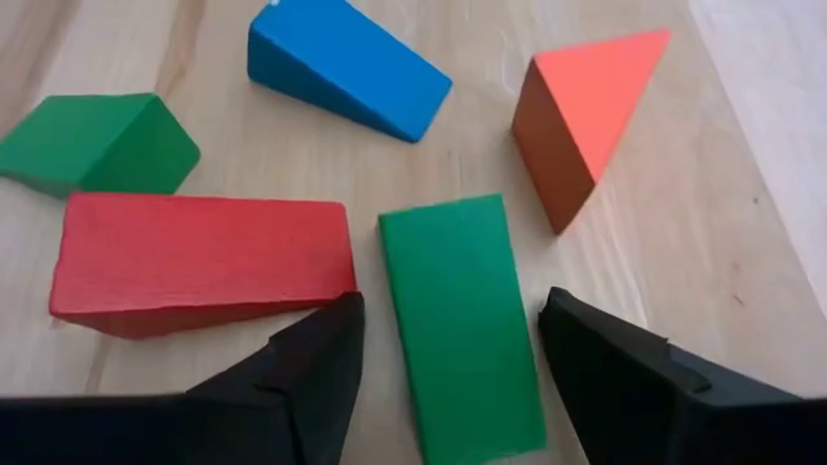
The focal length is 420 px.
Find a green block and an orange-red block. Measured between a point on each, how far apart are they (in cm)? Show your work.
Green block: at (449, 258), depth ≈ 9.0 cm
Orange-red block: at (176, 264), depth ≈ 8.9 cm
Difference across the image ≈ 5.8 cm
Depth difference = 9.0 − 8.9 = 0.1 cm
Distance = √(difference across the image² + depth difference²) = √(5.8² + 0.1²) = 5.8 cm
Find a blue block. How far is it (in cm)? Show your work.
Position in the image: (326, 57)
Edge pixels: (252, 23), (444, 98)
Size in the image = √((444 − 252)² + (98 − 23)²) = 206 px
True size ≈ 5.8 cm
Depth = focal length × true size / size in the image = 420 × 5.8 / 206 = 11.8 cm
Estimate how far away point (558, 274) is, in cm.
11.0
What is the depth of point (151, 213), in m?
0.09
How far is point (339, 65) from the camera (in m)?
0.12
